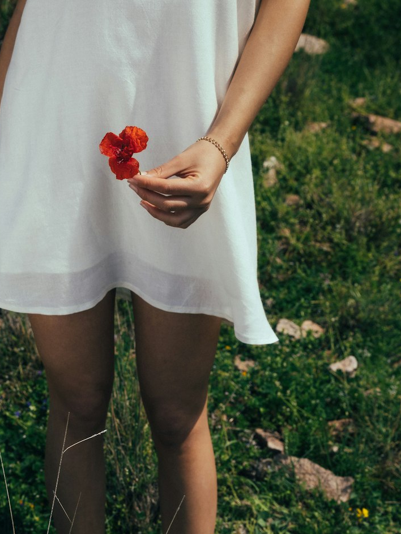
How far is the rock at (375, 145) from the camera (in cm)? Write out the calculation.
Endpoints: (361, 141), (392, 148)
Physical span ≈ 19.6 cm
Span in the image = √((392 − 361)² + (148 − 141)²) = 32 px
Focal length ≈ 700 px
Distance = focal length × physical span ÷ span in the image = 700 × 19.6 ÷ 32 = 428.8 cm
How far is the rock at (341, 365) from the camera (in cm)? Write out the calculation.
Endpoints: (329, 365), (358, 365)
Physical span ≈ 12.1 cm
Span in the image = 358 − 329 = 29 px
Distance = focal length × physical span ÷ span in the image = 700 × 12.1 ÷ 29 = 292.1 cm
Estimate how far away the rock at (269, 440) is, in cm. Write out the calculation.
Endpoints: (254, 436), (284, 444)
Physical span ≈ 11.8 cm
Span in the image = √((284 − 254)² + (444 − 436)²) = 31 px
Distance = focal length × physical span ÷ span in the image = 700 × 11.8 ÷ 31 = 266.5 cm
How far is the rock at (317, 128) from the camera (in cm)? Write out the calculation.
Endpoints: (304, 126), (328, 126)
Physical span ≈ 14.8 cm
Span in the image = 328 − 304 = 24 px
Distance = focal length × physical span ÷ span in the image = 700 × 14.8 ÷ 24 = 431.7 cm
